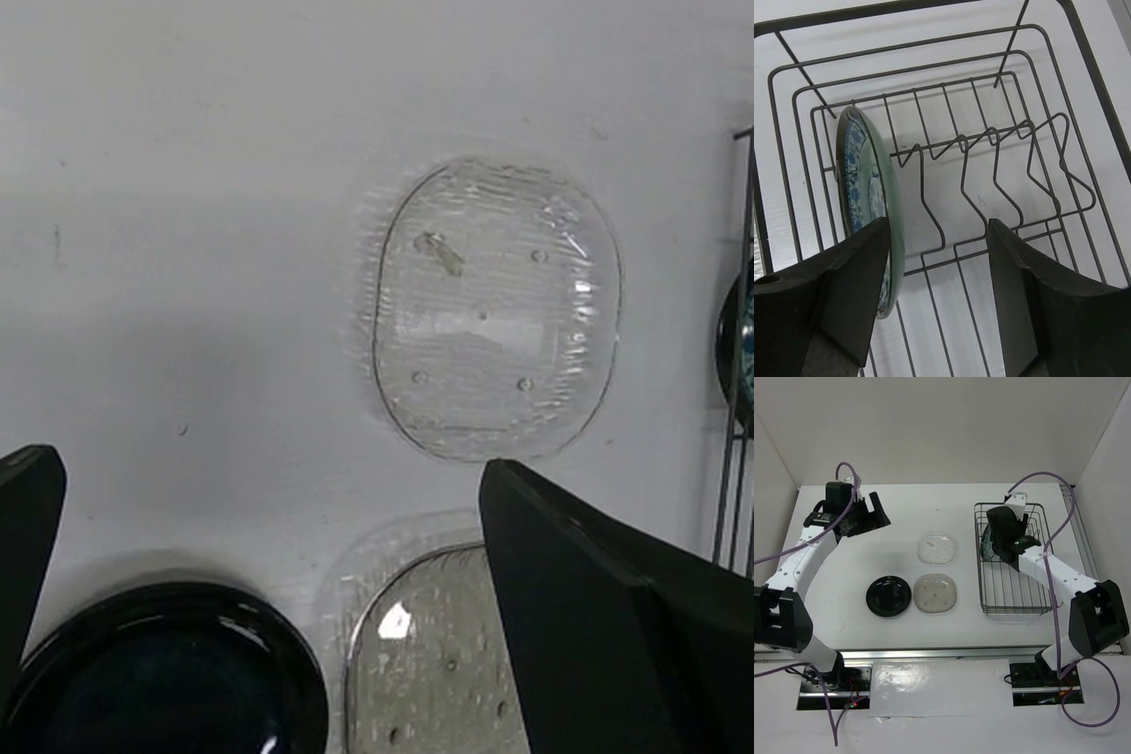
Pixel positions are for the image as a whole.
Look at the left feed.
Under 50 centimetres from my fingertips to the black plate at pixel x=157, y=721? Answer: Yes.
